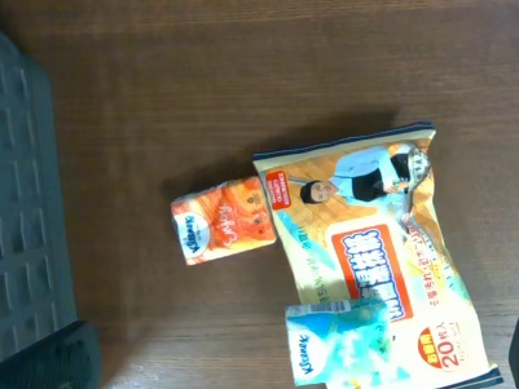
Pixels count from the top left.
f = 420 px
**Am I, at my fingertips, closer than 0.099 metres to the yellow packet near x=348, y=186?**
No.

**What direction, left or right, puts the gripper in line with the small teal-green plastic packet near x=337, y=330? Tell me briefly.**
Right, as far as I can tell.

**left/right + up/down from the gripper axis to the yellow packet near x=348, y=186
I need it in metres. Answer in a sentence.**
You'd move 0.030 metres right and 0.056 metres down.

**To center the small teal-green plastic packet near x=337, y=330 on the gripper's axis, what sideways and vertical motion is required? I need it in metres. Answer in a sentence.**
Go 0.021 metres right and 0.143 metres down.

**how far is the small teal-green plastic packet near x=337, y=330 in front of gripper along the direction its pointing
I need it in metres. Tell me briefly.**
0.151 metres more.

